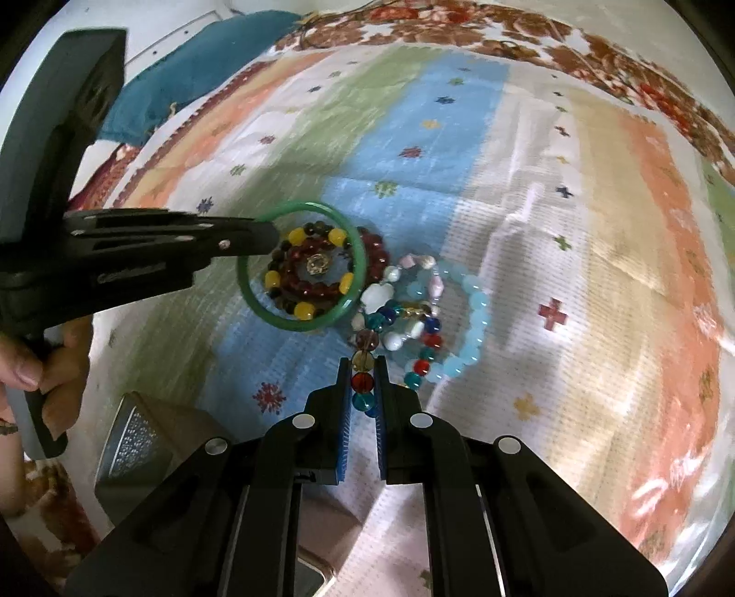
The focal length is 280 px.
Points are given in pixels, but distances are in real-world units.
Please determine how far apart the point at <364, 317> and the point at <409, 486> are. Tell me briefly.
Around 104 mm.

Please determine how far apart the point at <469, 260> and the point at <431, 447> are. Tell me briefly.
Around 134 mm.

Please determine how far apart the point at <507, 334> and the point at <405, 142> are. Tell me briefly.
Around 198 mm.

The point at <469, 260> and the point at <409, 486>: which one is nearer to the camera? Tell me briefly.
It looks like the point at <409, 486> is nearer.

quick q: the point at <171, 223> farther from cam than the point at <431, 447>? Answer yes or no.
Yes

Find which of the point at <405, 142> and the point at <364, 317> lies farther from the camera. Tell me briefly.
I think the point at <405, 142>.

